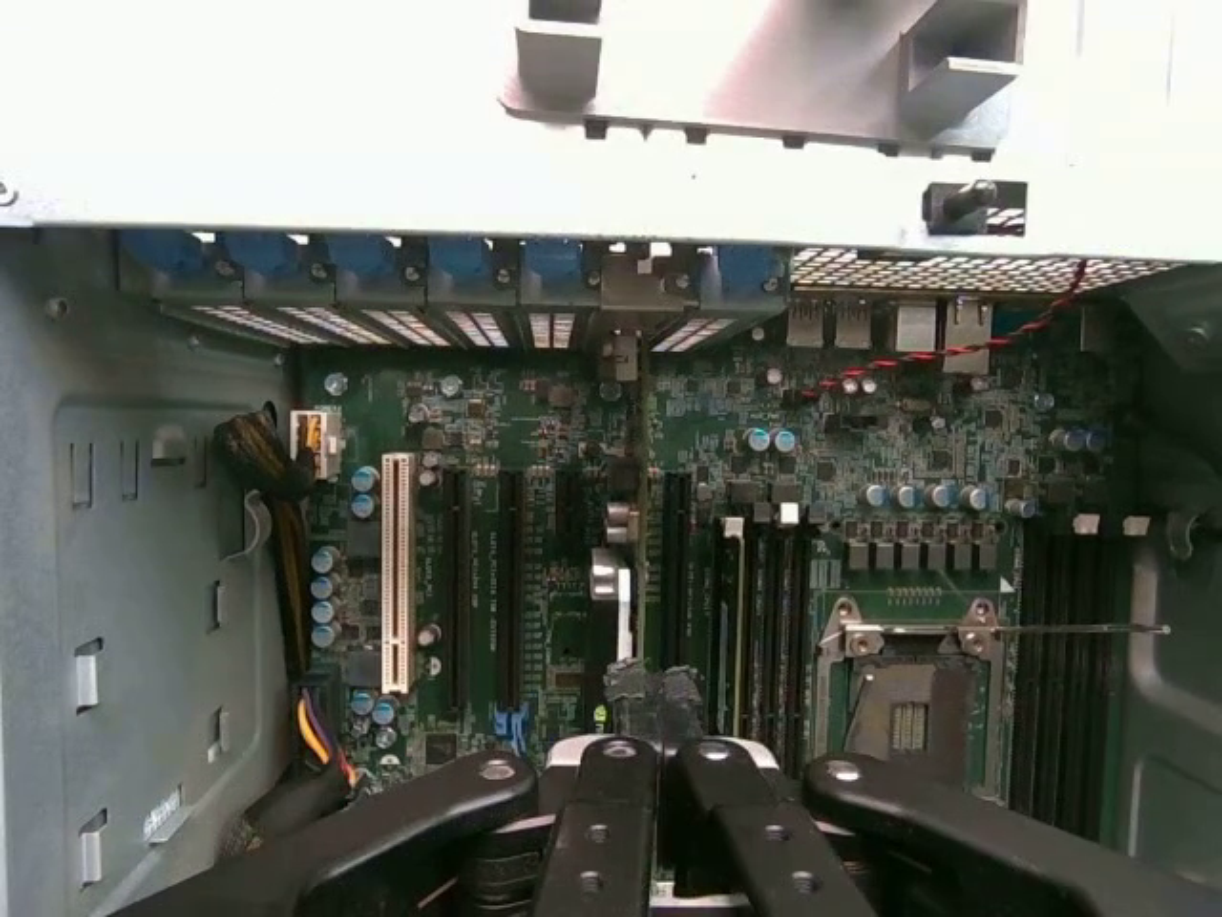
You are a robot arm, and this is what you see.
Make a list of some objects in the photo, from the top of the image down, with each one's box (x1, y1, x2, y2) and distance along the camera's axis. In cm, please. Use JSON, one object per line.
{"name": "green motherboard", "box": [300, 321, 1128, 799], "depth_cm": 29.1}
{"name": "black cable bundle", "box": [214, 409, 313, 680], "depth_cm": 20.7}
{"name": "black cable bundle", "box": [218, 758, 349, 860], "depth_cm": 22.0}

